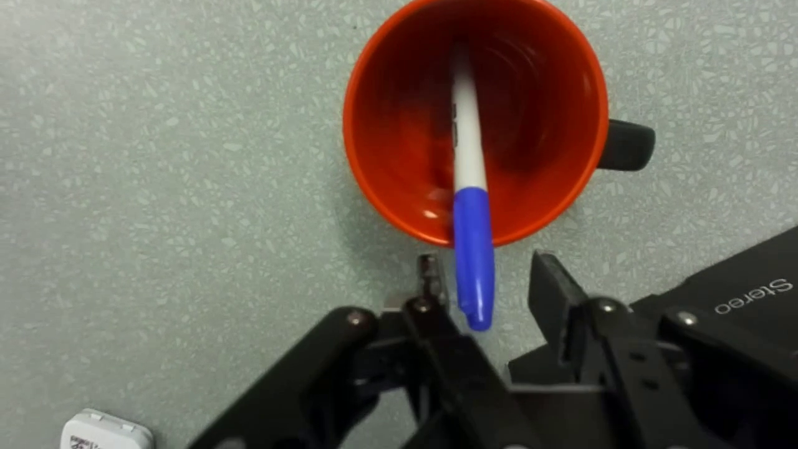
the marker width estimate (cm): 1.2
